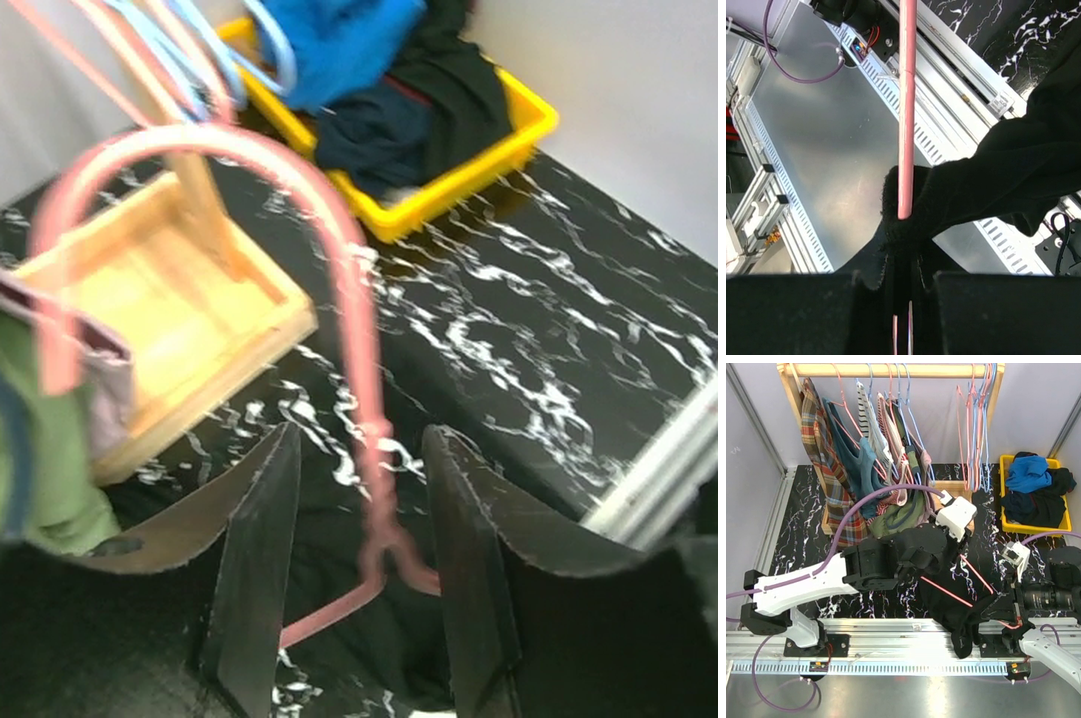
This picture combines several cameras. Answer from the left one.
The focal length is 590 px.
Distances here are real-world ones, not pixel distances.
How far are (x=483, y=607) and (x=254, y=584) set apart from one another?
0.111 ft

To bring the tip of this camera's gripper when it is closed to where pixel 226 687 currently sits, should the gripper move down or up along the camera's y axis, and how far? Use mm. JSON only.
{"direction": "down", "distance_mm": 20}

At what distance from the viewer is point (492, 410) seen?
55.8cm

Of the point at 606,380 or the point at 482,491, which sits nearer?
the point at 482,491

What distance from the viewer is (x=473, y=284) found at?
2.037 ft

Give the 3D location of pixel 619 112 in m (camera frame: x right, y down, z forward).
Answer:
(0.277, -0.261, 0.608)

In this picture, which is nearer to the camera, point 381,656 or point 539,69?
point 381,656

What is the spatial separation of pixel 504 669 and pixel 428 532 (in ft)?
1.503

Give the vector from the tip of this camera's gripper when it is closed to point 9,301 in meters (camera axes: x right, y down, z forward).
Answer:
(-0.194, -0.052, 0.174)

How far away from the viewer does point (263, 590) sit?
9.6cm

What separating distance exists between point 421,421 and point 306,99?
14.53 inches

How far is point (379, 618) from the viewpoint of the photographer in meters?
0.482

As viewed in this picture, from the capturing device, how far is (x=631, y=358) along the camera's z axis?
0.574 m

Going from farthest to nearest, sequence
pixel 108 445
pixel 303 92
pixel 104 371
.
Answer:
pixel 303 92, pixel 108 445, pixel 104 371

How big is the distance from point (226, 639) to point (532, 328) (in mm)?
563

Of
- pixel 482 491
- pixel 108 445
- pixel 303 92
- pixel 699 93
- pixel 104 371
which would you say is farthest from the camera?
pixel 303 92

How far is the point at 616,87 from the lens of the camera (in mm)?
591

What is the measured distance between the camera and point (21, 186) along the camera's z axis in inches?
27.75

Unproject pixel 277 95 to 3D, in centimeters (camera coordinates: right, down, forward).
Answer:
(-9.4, -30.4, 67.3)

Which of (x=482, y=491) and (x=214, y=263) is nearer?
(x=482, y=491)

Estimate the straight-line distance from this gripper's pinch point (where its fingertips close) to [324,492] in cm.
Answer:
39.7

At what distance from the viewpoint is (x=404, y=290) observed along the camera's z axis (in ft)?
2.041

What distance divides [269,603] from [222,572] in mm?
36

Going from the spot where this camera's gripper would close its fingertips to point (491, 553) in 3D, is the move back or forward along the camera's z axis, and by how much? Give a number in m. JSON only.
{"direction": "back", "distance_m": 0.073}

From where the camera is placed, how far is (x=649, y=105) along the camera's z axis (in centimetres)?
57.7

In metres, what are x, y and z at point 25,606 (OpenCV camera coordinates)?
(-0.020, 0.015, 0.036)

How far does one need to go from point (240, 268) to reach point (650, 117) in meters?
0.450
